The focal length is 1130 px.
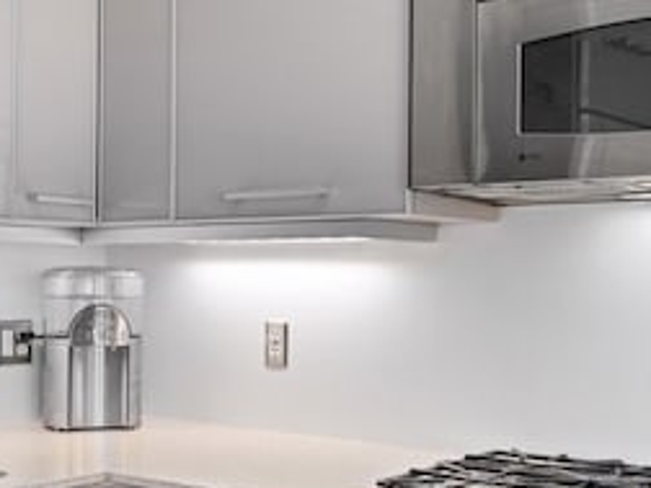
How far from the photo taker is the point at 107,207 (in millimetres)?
2549

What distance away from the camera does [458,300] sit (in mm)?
2391

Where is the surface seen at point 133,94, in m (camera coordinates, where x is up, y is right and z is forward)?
(0.33, -0.43, 2.51)

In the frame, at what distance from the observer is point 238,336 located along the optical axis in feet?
8.93

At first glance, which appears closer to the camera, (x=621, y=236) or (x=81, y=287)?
(x=621, y=236)

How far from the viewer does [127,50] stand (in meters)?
2.53

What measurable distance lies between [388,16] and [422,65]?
0.13 metres

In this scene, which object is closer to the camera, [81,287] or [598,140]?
[598,140]

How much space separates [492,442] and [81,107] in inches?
46.0

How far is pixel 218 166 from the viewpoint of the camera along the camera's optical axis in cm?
237

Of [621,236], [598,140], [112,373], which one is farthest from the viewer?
[112,373]

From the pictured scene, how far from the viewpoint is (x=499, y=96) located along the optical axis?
1969mm

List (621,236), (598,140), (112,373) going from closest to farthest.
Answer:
(598,140) → (621,236) → (112,373)

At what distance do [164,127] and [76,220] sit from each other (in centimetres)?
30

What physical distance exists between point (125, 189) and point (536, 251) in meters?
0.91

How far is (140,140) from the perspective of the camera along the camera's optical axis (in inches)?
98.2

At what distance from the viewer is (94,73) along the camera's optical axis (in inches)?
102

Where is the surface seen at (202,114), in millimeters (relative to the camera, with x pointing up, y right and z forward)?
(273, -261, 2394)

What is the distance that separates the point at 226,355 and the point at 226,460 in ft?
1.74

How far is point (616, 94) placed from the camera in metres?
1.85

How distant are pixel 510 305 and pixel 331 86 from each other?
1.89 feet

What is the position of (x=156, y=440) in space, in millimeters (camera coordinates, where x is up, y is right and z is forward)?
(-440, -379, 2497)

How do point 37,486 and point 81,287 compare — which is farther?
point 81,287
